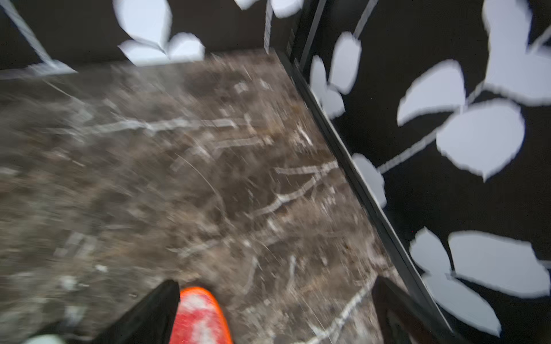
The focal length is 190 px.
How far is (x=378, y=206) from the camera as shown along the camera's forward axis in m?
0.379

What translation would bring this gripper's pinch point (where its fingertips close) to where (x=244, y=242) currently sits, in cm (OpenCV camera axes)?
(-3.9, 3.3, 16.9)

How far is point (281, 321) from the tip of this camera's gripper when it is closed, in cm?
18.0

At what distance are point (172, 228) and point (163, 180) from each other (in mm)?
68

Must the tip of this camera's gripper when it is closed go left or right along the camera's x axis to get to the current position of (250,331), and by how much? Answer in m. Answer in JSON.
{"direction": "left", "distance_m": 0.026}

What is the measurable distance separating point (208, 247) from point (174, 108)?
0.228 m

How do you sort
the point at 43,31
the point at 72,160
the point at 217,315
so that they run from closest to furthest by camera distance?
the point at 217,315
the point at 72,160
the point at 43,31

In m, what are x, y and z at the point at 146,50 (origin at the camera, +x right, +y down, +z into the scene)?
(-0.235, -0.220, 0.360)

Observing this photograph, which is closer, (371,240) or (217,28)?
(371,240)

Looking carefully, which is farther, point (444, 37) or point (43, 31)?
point (43, 31)

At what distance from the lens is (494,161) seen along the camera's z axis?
22.5 centimetres

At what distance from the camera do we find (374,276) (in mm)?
278

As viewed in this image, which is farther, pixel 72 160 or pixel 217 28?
pixel 217 28

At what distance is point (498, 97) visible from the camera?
209 mm

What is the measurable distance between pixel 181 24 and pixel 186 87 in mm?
103

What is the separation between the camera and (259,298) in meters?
0.240

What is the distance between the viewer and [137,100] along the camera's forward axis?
325 millimetres

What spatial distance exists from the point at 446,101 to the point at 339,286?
0.876 ft

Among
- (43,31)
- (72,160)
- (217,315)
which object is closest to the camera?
(217,315)

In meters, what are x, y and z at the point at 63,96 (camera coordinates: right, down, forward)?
(-0.326, -0.117, 0.300)

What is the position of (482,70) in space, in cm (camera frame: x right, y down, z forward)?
(23.3, -11.1, 21.4)

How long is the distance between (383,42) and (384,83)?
0.056 meters

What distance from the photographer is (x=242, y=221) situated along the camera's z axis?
0.276 metres

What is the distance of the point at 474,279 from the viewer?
0.271 metres

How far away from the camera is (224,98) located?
364mm

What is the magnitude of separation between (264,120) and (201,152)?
127 mm

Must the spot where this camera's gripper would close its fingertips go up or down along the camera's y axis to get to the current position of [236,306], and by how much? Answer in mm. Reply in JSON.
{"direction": "down", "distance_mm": 95}
